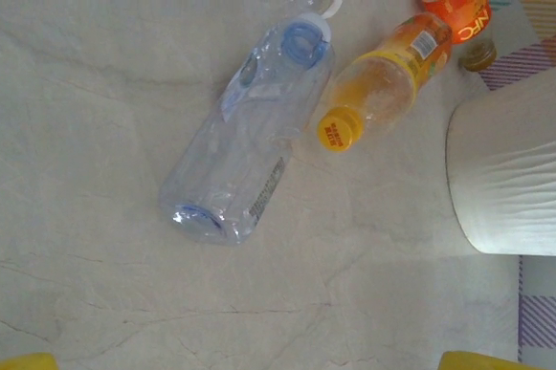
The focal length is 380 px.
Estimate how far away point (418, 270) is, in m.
0.407
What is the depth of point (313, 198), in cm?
30.7
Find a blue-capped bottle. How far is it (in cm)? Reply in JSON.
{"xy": [216, 193], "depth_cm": 19.0}
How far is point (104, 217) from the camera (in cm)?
20.0
